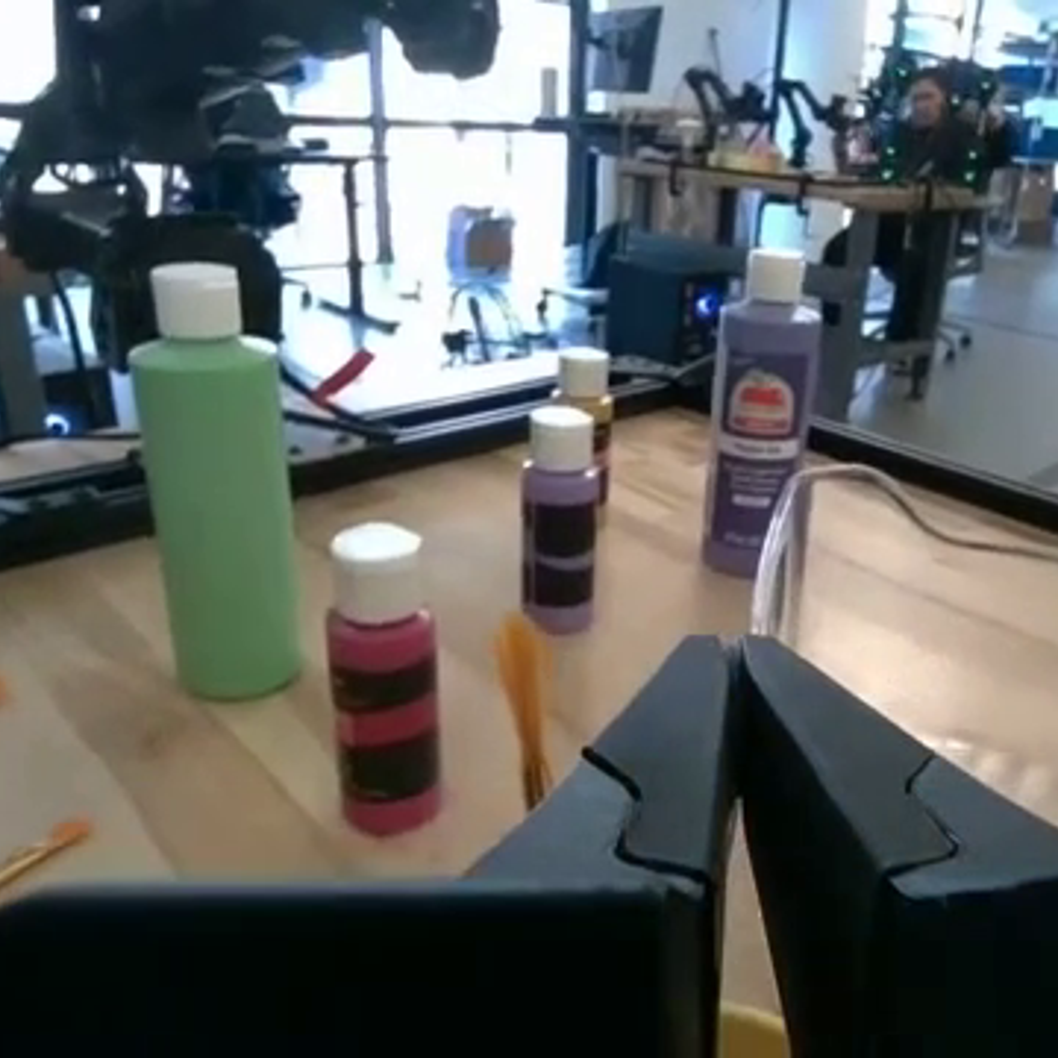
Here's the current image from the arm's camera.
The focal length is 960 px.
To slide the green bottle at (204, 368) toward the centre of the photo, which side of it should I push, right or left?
left
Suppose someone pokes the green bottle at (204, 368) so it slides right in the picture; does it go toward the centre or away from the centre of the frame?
toward the centre
